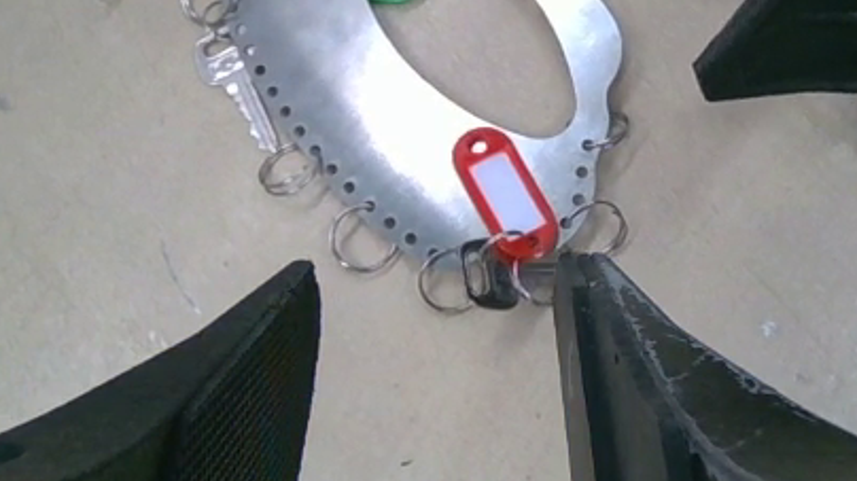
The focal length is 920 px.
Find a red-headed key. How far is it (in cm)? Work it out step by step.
Location: (501, 185)
Opposite edges: (473, 131), (538, 257)
Size in the image = √((538 - 473)² + (257 - 131)²) = 142 px
Real size ≈ 5.1 cm
Distance = focal length × real size / size in the image = 920 × 5.1 / 142 = 33.0 cm
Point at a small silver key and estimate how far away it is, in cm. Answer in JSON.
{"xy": [219, 66], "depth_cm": 34.2}
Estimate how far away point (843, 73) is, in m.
0.233
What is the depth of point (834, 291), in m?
0.314
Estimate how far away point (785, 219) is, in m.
0.322
